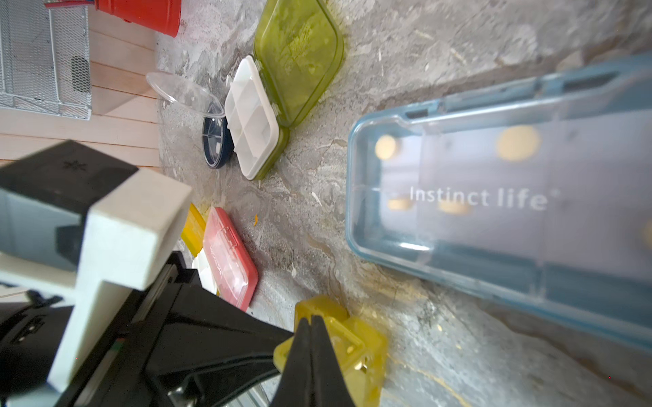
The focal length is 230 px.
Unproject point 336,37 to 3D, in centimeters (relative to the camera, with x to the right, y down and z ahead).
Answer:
(1.5, -9.8, 14.6)

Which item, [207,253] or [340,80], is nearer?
[340,80]

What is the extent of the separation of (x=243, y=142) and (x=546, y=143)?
0.202m

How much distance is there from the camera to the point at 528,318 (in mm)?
87

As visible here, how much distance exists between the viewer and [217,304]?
13.3 cm

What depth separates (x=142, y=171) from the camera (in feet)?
0.303

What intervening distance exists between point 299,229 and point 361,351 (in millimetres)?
95

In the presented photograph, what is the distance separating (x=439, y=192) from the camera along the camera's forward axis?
0.107m

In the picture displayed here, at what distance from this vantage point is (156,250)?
78 millimetres

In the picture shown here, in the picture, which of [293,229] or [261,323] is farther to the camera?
[293,229]

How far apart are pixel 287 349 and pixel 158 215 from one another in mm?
85

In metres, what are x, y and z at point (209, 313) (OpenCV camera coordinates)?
(-0.057, 0.059, 0.126)

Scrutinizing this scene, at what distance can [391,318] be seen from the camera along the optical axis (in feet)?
0.423

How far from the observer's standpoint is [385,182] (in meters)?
0.122

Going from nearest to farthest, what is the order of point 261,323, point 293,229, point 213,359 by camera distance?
point 213,359 → point 261,323 → point 293,229

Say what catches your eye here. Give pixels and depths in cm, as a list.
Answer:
- small amber pillbox [357, 349]: 11.8 cm
- lime-green pillbox [300, 52]: 17.6 cm
- blue-grey pillbox [494, 212]: 9.3 cm
- pink box [229, 256]: 24.1 cm

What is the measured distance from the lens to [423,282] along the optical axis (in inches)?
4.51

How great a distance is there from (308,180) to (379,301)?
0.093 m
